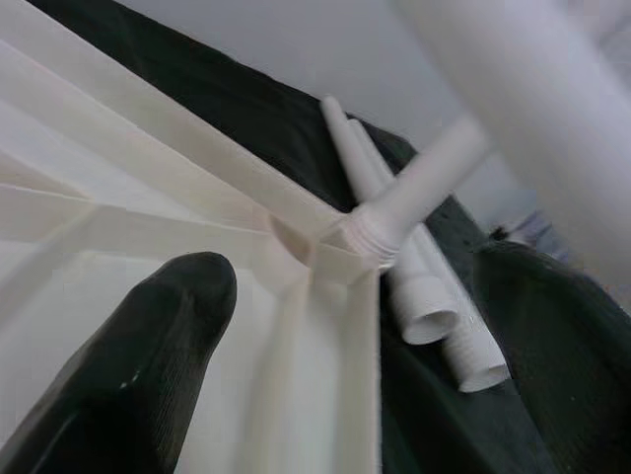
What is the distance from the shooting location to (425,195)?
30.8cm

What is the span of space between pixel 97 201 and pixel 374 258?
0.644ft

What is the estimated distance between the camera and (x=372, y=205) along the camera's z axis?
1.080 ft

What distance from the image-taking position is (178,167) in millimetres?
255

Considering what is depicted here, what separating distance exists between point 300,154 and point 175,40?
184 mm

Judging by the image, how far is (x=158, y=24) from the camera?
0.420 metres

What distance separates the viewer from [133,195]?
0.234 m

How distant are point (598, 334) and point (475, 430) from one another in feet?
0.913

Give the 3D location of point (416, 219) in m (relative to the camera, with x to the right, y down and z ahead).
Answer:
(0.077, -0.013, 0.320)

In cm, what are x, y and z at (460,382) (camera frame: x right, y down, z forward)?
(11.4, 11.9, 32.7)

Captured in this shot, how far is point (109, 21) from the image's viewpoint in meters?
0.389

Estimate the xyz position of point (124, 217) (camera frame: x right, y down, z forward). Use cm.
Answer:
(-10.2, -1.0, 21.0)

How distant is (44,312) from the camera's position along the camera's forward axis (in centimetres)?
16.2

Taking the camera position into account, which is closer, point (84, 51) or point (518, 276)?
point (518, 276)

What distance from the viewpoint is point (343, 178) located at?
0.473 metres

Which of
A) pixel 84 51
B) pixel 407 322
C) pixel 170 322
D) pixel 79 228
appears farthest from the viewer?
pixel 407 322

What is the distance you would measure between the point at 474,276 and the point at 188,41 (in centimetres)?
45.4

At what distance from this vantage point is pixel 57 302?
6.61 inches

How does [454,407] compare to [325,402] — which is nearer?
[325,402]

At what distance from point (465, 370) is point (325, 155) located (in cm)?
28.9

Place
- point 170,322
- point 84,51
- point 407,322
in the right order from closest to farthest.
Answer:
1. point 170,322
2. point 84,51
3. point 407,322

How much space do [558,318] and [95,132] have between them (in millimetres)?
259
